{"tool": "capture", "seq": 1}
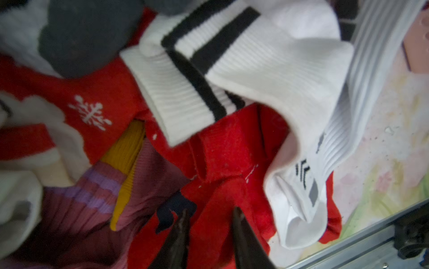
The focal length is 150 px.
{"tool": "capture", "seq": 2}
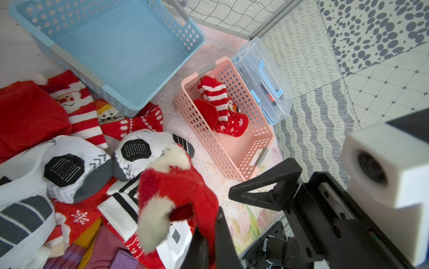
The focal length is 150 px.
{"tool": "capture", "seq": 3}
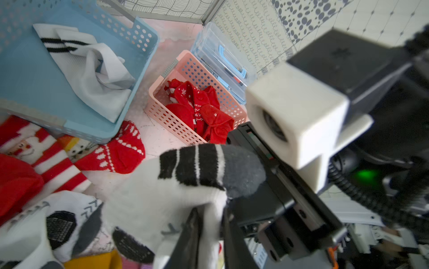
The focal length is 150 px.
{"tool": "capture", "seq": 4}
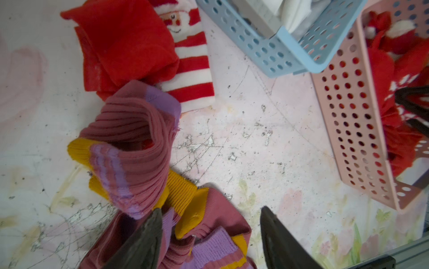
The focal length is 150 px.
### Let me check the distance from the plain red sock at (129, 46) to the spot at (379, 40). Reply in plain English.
The distance of the plain red sock at (129, 46) from the spot at (379, 40) is about 0.331 m.

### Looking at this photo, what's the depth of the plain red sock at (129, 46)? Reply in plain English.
Judging by eye, the plain red sock at (129, 46) is 0.156 m from the camera.

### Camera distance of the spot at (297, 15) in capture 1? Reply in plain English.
Along the camera's viewing axis, the spot at (297, 15) in capture 1 is 0.099 m out.

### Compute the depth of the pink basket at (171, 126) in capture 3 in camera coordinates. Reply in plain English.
The pink basket at (171, 126) in capture 3 sits 0.386 m from the camera.

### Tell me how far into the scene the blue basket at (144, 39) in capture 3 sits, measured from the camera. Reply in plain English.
The z-distance from the camera to the blue basket at (144, 39) in capture 3 is 0.398 m.

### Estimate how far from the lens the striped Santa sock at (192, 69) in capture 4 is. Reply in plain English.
The depth of the striped Santa sock at (192, 69) in capture 4 is 0.174 m.

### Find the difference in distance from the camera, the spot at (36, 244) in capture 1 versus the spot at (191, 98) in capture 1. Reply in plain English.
Along the optical axis, the spot at (36, 244) in capture 1 is offset behind the spot at (191, 98) in capture 1 by 0.044 m.

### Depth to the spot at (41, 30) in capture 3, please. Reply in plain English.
Measured from the camera, the spot at (41, 30) in capture 3 is 0.290 m away.

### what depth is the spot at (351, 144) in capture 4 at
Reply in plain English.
The spot at (351, 144) in capture 4 lies at roughly 0.247 m from the camera.

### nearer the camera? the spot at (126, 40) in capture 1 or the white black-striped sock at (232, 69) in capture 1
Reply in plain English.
Of the spot at (126, 40) in capture 1 and the white black-striped sock at (232, 69) in capture 1, the camera is closer to the white black-striped sock at (232, 69) in capture 1.

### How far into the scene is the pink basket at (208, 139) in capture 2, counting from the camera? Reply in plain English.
The camera's distance to the pink basket at (208, 139) in capture 2 comes out to 0.392 m.

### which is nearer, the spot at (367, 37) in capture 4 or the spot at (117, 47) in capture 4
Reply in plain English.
Between the spot at (367, 37) in capture 4 and the spot at (117, 47) in capture 4, the one more in the foreground is the spot at (117, 47) in capture 4.

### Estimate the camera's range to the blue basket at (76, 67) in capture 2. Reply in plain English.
The range from the camera to the blue basket at (76, 67) in capture 2 is 0.229 m.

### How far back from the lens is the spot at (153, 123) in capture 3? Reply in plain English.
The estimated depth of the spot at (153, 123) in capture 3 from the camera is 0.396 m.

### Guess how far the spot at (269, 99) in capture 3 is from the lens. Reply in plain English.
The z-distance from the camera to the spot at (269, 99) in capture 3 is 0.067 m.

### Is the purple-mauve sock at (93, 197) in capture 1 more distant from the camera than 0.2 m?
No.

